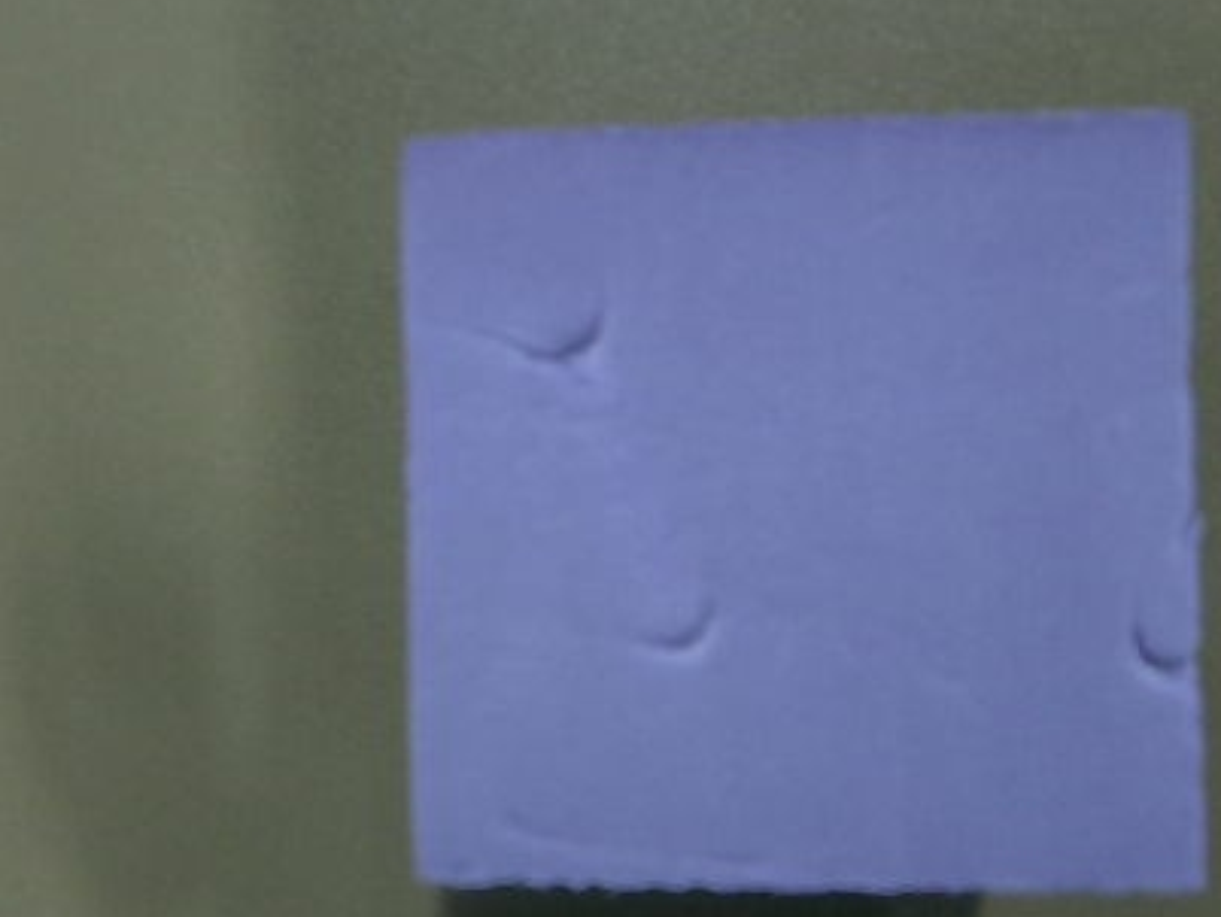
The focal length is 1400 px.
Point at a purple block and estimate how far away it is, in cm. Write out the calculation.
Location: (806, 529)
Edge pixels: (411, 515), (1194, 499)
Size in pixels = √((1194 - 411)² + (515 - 499)²) = 783 px
True size ≈ 6.1 cm
Distance = focal length × true size / size in pixels = 1400 × 6.1 / 783 = 10.9 cm
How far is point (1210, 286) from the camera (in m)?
0.166
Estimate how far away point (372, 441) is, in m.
0.175
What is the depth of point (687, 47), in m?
0.171
